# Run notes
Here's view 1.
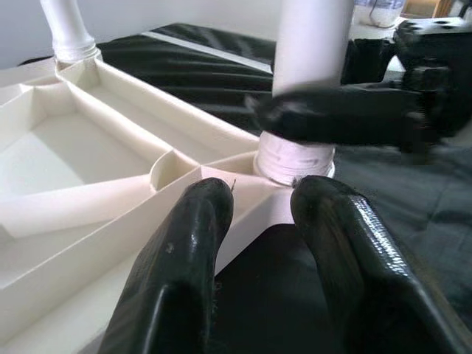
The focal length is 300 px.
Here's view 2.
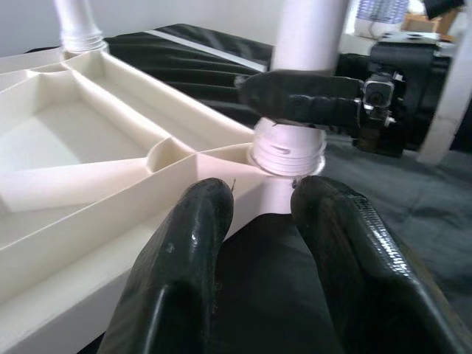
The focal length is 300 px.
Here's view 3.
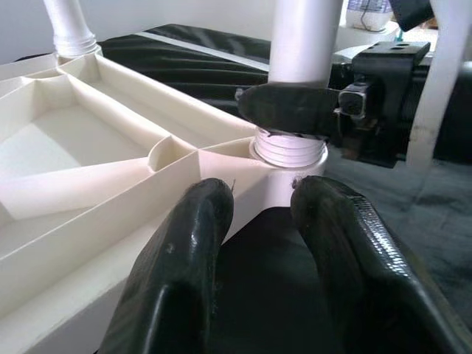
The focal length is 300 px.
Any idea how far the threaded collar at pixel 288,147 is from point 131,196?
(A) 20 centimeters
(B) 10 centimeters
B
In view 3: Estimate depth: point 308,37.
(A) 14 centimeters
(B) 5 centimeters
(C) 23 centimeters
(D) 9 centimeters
A
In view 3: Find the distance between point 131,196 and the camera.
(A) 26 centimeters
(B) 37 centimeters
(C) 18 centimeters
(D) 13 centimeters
C
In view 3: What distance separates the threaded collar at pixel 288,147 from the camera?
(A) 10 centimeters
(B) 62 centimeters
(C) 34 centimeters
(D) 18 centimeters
D
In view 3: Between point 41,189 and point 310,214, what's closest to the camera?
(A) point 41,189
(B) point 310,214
B
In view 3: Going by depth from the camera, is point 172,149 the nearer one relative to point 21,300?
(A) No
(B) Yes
A
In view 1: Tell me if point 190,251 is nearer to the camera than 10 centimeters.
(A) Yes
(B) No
A
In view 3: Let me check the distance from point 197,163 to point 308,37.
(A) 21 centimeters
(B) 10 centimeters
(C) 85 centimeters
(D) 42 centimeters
B
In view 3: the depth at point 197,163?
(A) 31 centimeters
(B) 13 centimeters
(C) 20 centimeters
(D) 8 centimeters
C
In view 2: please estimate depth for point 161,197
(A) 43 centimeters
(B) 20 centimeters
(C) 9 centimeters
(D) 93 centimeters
B
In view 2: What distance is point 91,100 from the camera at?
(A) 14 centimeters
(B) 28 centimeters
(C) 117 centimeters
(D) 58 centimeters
B
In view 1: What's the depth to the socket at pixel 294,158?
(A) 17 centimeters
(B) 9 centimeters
A
